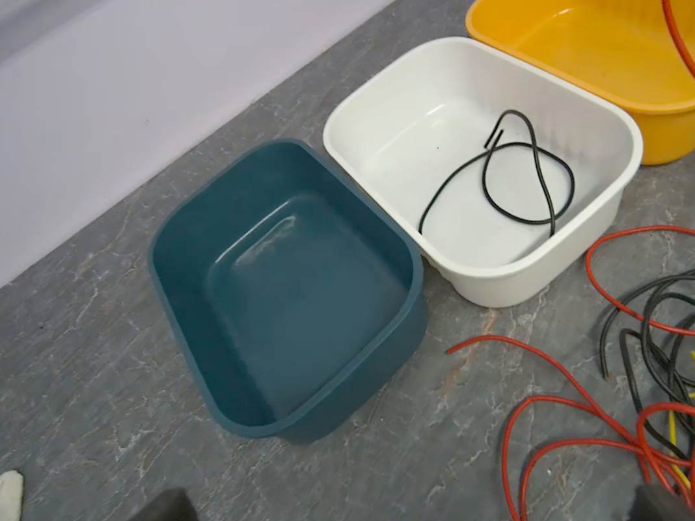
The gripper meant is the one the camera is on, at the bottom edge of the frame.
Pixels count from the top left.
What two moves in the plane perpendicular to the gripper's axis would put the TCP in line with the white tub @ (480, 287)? 0.053 m to the right and 0.053 m down
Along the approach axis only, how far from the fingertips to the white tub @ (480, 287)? 0.189 m
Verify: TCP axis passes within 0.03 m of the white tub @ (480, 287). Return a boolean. False
